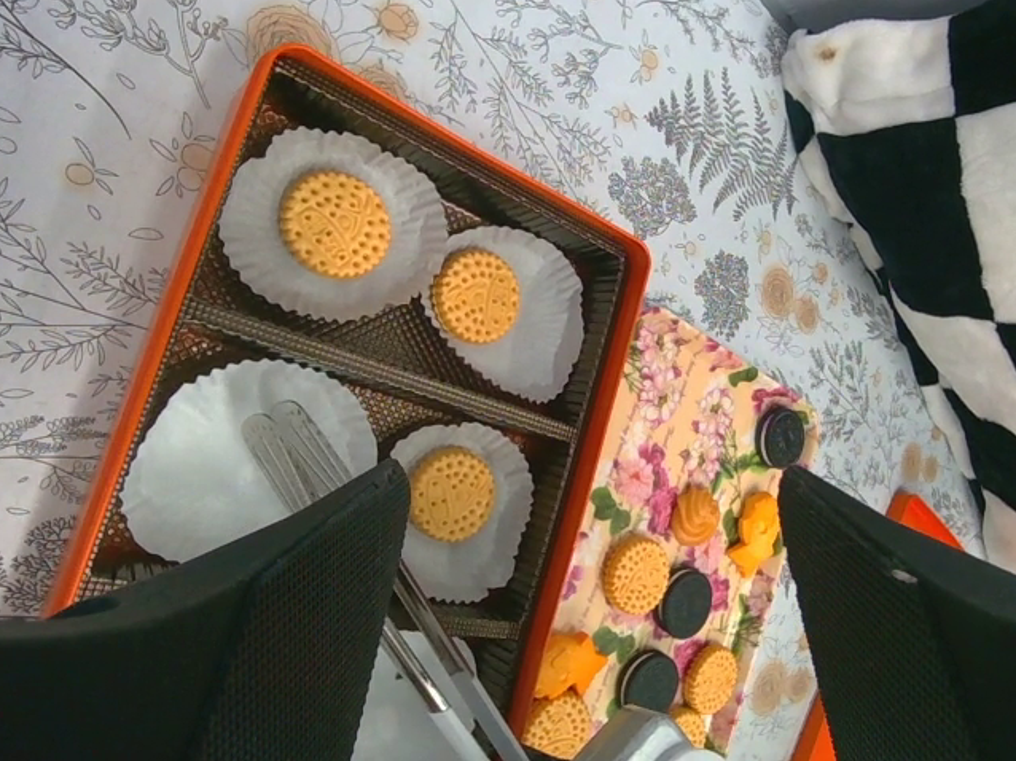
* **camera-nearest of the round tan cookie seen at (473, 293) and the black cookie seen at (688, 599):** round tan cookie
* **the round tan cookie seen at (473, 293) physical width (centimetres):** 4.6
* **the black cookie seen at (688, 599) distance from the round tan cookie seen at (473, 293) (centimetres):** 25.0
